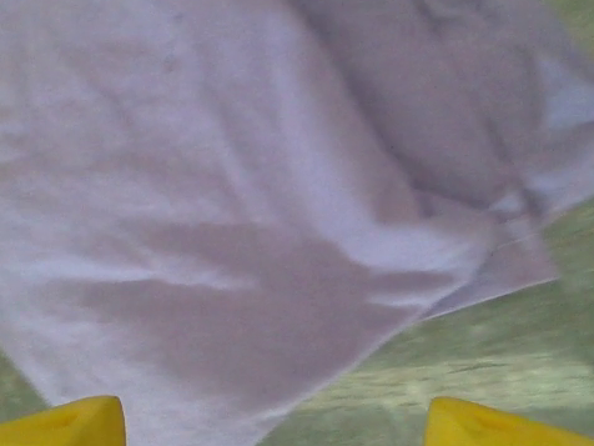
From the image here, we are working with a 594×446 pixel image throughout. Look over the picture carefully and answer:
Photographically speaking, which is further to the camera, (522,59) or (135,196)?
(135,196)

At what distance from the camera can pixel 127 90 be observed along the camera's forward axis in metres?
0.206

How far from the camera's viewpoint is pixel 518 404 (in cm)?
18.5

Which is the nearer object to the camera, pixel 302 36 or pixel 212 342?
pixel 302 36

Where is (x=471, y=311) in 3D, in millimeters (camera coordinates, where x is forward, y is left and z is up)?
(184, -65, -33)

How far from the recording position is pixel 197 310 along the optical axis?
21.3 centimetres

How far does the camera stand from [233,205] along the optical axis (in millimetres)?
201

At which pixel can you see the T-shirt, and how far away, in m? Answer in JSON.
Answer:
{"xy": [182, 191], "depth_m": 0.207}

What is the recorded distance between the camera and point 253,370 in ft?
0.687

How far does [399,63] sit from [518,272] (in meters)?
0.086

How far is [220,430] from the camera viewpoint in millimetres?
219

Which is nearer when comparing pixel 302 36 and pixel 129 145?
pixel 302 36

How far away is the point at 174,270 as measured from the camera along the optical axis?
21.4cm

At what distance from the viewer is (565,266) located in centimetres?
17.4

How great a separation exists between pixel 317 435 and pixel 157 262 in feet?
0.338

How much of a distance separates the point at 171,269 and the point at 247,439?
0.276ft

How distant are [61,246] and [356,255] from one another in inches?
5.55

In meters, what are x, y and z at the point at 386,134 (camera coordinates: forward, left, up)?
(0.182, -0.033, 0.032)
